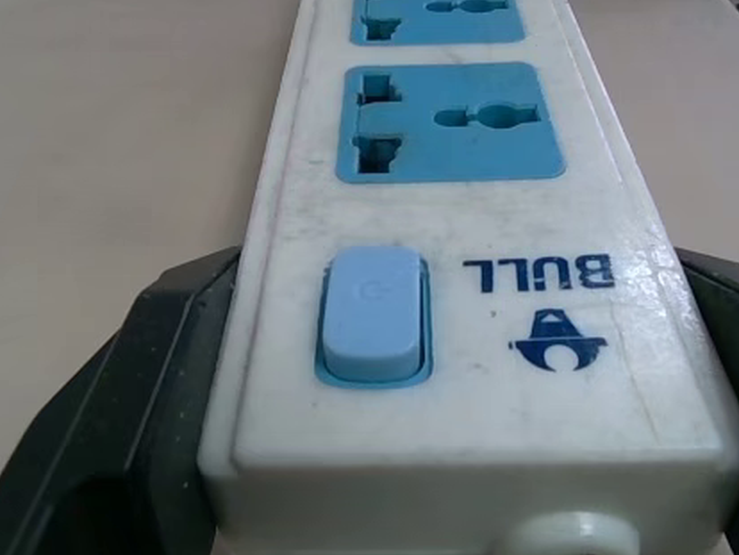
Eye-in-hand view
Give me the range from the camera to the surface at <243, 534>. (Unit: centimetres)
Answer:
~7.9 cm
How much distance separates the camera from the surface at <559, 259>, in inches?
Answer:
~3.4 in
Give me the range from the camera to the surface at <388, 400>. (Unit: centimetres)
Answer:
~7.4 cm
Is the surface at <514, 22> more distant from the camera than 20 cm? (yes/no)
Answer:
no
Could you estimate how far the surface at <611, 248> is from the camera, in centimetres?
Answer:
~8.6 cm
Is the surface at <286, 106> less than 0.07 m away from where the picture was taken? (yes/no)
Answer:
no
